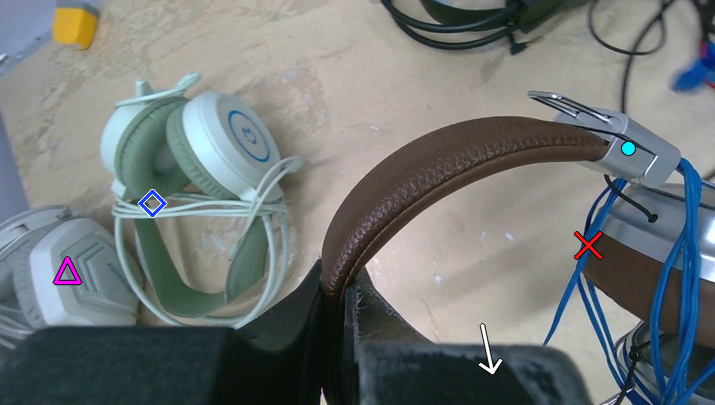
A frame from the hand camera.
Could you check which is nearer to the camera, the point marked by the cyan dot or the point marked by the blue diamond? The point marked by the cyan dot
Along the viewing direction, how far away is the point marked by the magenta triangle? 311 mm
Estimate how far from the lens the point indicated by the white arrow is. 32 mm
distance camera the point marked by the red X 155 mm
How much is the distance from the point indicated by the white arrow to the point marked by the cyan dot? 107 mm
